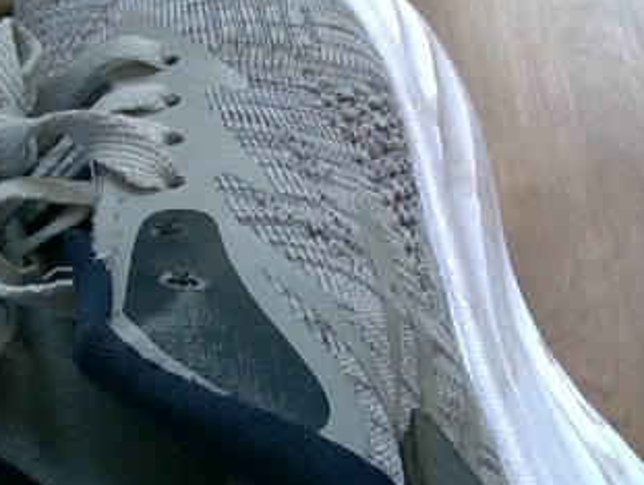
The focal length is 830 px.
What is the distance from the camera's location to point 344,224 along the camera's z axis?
12.0cm

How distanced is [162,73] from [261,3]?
0.03 metres

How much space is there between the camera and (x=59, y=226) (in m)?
0.12

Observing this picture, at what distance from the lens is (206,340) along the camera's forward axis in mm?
86

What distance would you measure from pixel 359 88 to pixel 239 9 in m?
0.03

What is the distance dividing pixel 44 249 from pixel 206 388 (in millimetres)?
58

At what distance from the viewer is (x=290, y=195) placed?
119mm

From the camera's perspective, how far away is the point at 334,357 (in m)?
0.09

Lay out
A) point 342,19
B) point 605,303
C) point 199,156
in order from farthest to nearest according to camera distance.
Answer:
point 605,303 → point 342,19 → point 199,156

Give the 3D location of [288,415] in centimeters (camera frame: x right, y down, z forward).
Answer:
(-0.3, 1.7, 8.0)

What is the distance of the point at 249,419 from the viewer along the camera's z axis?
0.248ft

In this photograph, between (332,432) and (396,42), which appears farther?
(396,42)

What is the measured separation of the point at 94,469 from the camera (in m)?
0.12

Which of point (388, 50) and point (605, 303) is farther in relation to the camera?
point (605, 303)

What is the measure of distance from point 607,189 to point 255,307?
64.6 cm

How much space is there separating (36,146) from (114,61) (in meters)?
0.02

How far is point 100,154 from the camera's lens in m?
0.12

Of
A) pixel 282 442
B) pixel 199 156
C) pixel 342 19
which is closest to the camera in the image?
pixel 282 442

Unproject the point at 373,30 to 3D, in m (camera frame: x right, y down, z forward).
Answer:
(0.010, -0.041, 0.160)

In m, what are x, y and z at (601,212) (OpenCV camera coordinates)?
(0.230, -0.025, 0.678)

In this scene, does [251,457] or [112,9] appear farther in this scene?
[112,9]

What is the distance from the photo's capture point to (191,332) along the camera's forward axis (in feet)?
0.28

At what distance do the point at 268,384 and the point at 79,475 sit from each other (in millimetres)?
48
